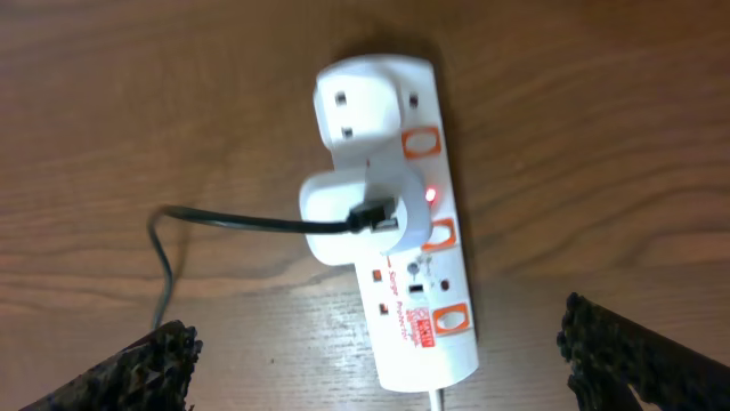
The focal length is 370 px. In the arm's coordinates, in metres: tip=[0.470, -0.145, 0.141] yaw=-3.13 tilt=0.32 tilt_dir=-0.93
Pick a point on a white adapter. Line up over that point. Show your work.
White adapter: at (376, 98)
Where the gripper would land: (398, 242)
Gap right in the image ≈ -0.017 m
Gap up in the image ≈ 0.073 m
Image right, in the arm's axes = (cos(yaw), sin(yaw)) = (cos(-3.13), sin(-3.13)) = (-1.000, -0.012)
Image up, in the arm's axes = (-sin(yaw), cos(yaw)) = (0.012, -1.000)
Move = gap right × image right + gap up × image up = -0.017 × (-1.000, -0.012) + 0.073 × (0.012, -1.000) = (0.018, -0.073) m
Goal = tip + move = (0.470, -0.145) + (0.018, -0.073) = (0.488, -0.218) m
Distance to move = √(0.018² + (-0.073)²) = 0.075 m
Lined up to begin with (within 0.02 m)? 0.075 ≥ 0.02, so no
